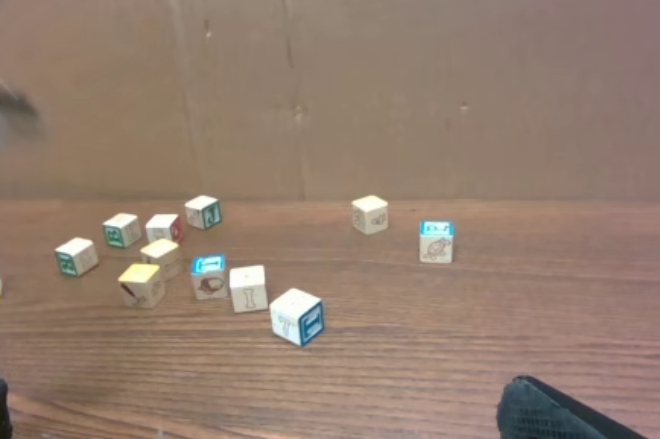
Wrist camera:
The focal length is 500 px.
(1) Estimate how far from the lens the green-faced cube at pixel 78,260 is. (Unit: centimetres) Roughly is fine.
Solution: 54 cm
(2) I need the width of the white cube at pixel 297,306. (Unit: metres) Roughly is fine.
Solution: 0.05 m
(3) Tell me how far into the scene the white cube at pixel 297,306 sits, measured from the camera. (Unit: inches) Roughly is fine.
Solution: 15 in
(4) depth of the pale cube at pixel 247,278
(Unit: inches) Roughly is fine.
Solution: 17 in
